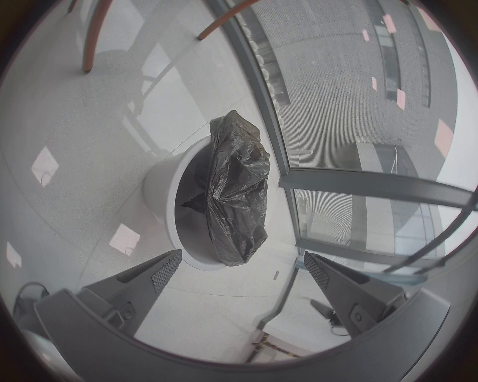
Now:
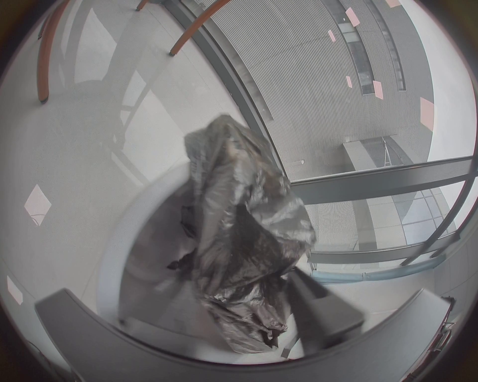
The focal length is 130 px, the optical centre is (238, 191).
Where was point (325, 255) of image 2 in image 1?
[313, 243]
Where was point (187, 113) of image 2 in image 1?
[207, 94]
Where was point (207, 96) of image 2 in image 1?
[225, 79]
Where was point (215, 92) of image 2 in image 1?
[233, 76]
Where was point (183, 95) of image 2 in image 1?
[205, 77]
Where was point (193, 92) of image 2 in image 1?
[214, 75]
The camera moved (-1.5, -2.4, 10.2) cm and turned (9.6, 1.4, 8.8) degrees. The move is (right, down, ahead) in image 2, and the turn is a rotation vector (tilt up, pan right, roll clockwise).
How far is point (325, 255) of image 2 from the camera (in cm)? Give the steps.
Match in image 1: (313, 243)
Lens distortion: too large to triangulate
Depth ≈ 158.6 cm
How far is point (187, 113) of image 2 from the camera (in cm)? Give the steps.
Match in image 1: (207, 94)
Lens distortion: too large to triangulate
Depth ≈ 34.2 cm
